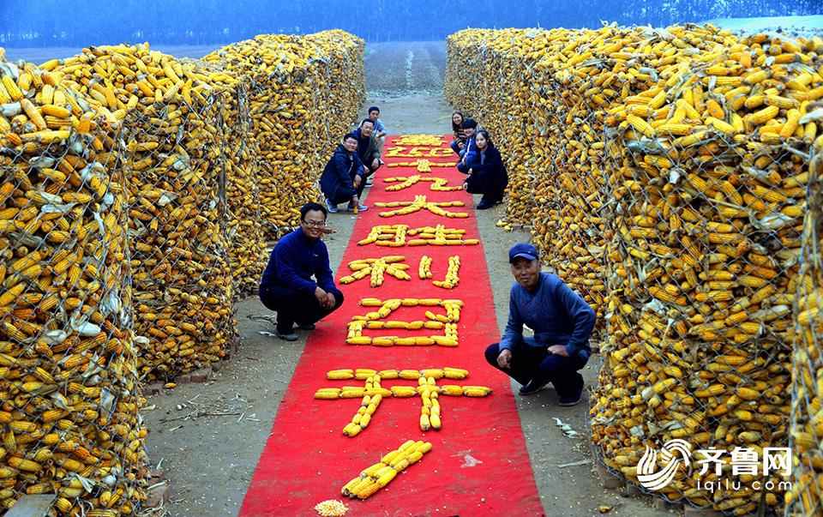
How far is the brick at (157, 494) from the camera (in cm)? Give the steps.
Edges: (155, 482), (155, 511)
True size ≈ 22.7 cm
Size in pixels = 511 - 482 = 29 px
Focal length ≈ 880 px
Distance = focal length × true size / size in pixels = 880 × 22.7 / 29 = 688.8 cm
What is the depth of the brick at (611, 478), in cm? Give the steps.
Edges: (596, 469), (623, 486)
True size ≈ 24.9 cm
Size in pixels = √((623 - 596)² + (486 - 469)²) = 32 px
Distance = focal length × true size / size in pixels = 880 × 24.9 / 32 = 684.8 cm
